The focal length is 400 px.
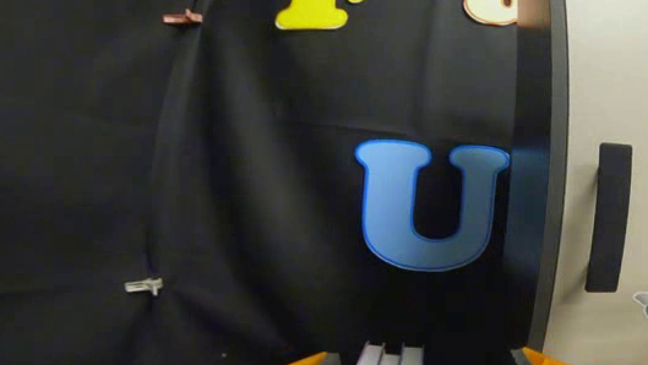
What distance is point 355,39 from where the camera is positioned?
838mm

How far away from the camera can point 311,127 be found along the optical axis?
85.8cm

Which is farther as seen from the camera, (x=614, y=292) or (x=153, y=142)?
(x=153, y=142)

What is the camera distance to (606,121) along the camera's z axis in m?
0.282

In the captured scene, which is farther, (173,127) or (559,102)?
(173,127)

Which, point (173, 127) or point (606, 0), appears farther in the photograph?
point (173, 127)

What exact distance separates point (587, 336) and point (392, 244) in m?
0.536

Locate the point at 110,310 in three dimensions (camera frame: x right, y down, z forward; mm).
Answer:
(-498, 317, 750)

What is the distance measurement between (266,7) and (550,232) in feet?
2.868

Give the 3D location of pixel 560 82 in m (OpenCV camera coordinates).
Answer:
(0.212, -0.106, 0.300)

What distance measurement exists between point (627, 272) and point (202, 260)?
85.3 centimetres

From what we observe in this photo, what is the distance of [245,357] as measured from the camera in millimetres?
894

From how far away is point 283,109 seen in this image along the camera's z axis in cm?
87.2

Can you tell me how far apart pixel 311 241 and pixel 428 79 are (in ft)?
1.569

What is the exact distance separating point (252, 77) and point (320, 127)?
8.63 inches

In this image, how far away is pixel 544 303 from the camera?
1.007 feet

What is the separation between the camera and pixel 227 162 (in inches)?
35.09

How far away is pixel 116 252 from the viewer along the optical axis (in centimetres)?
78.9

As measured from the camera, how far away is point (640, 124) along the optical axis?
0.269 meters

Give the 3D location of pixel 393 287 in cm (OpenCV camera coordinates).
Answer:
(14.4, 26.0, 81.6)

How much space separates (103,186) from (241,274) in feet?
1.280
